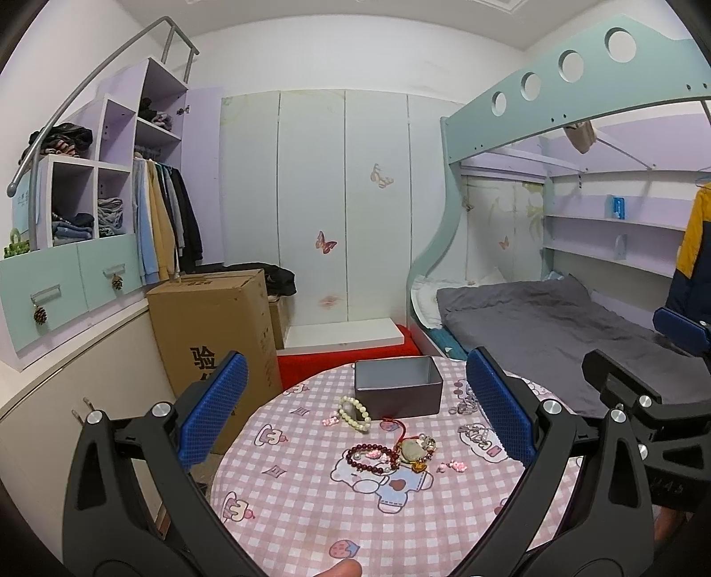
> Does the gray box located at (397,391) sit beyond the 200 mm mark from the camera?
yes
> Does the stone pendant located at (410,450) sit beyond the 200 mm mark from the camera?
yes
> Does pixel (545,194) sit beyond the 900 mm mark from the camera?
yes
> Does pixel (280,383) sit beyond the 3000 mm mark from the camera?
no
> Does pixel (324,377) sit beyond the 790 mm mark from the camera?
no
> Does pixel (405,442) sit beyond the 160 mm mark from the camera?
yes
